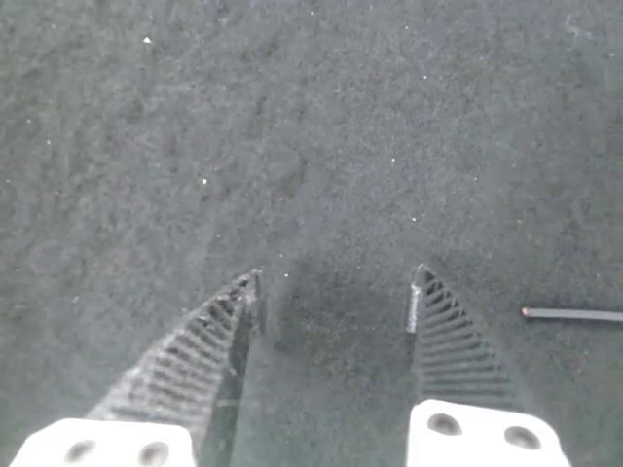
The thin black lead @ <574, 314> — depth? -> Looks like 135 mm.
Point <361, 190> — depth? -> Looks like 136 mm.
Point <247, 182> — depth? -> Looks like 135 mm.
